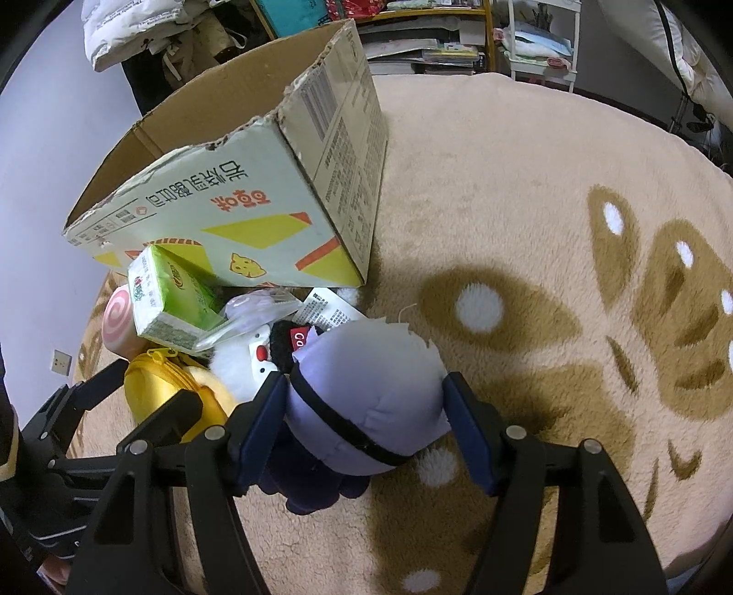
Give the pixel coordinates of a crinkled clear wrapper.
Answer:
[257, 311]

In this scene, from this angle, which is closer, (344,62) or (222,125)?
(344,62)

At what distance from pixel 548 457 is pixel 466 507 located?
6.8cm

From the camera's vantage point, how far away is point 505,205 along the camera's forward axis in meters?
0.158

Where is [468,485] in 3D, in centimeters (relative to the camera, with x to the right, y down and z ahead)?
(5.0, 8.8, 11.0)

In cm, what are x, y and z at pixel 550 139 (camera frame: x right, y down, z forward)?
(15.8, -14.0, 17.2)

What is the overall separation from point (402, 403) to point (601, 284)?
13.7cm

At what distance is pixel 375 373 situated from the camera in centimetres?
10.1

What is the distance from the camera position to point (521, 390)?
0.120m

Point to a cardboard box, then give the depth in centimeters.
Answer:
(257, 201), 9.4 centimeters

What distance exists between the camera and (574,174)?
154 mm

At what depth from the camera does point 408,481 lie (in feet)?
0.388

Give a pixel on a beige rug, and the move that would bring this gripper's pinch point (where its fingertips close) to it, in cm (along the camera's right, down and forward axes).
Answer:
(527, 206), offset (10.4, -10.0, 2.5)

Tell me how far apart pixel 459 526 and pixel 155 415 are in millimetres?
152

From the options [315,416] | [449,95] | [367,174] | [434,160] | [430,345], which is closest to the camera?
[315,416]

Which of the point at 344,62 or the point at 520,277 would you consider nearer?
the point at 344,62

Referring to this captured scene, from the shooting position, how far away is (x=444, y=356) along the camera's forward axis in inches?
5.39

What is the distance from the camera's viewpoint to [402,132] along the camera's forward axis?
8.32 inches

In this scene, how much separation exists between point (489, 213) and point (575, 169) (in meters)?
0.096

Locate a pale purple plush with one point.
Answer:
(367, 398)

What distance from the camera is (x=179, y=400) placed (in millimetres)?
107
